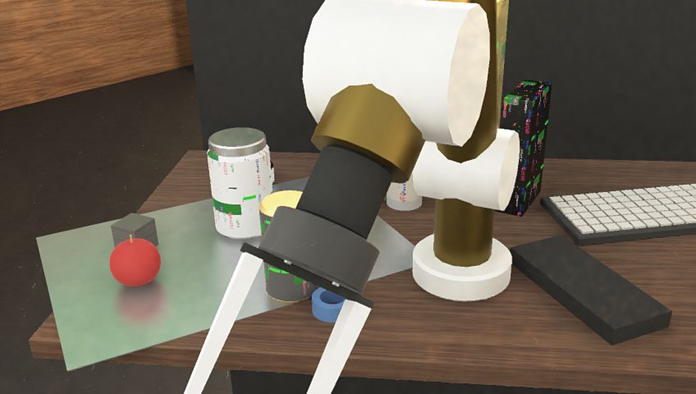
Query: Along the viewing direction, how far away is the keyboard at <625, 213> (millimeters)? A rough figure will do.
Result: 1007 millimetres
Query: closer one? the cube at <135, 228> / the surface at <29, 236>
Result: The cube at <135, 228>
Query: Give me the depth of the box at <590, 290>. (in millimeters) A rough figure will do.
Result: 824 millimetres
